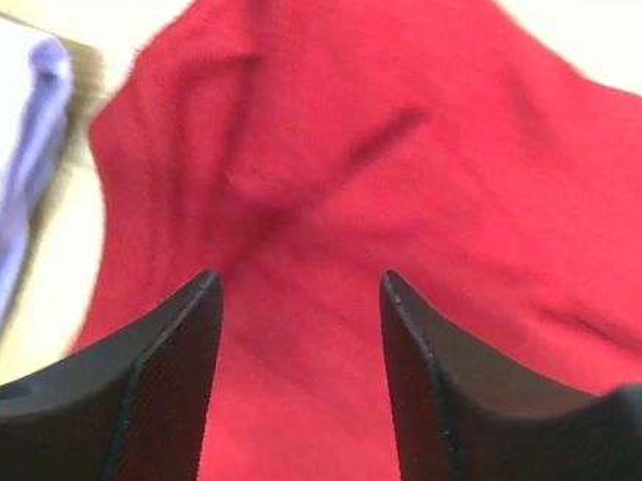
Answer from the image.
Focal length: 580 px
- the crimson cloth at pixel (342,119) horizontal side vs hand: Right.
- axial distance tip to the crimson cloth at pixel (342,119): 0.05 m.
